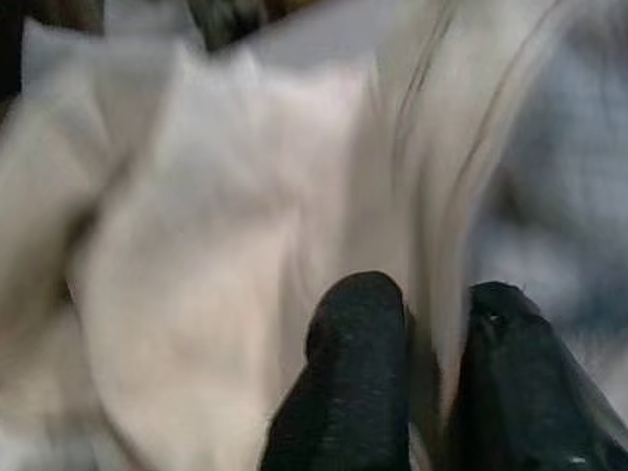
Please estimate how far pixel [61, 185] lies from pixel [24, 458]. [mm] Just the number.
112
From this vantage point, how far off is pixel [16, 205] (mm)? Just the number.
255
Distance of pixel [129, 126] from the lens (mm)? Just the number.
278
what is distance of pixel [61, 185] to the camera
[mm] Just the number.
262
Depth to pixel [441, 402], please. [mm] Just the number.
73
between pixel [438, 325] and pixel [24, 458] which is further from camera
pixel [24, 458]
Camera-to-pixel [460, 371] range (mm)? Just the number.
74
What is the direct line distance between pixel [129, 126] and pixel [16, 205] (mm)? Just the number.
57
